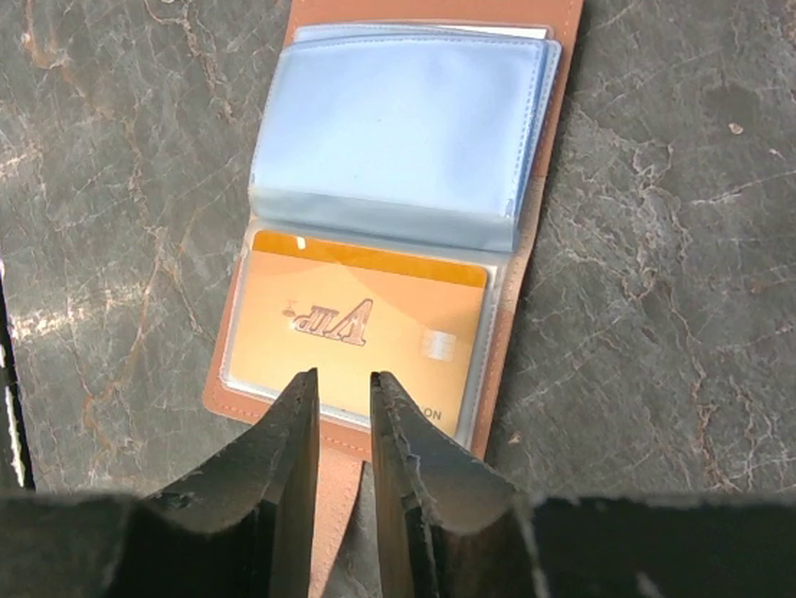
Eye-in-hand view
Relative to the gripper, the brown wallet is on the right.
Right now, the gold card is 6 cm from the gripper tips.
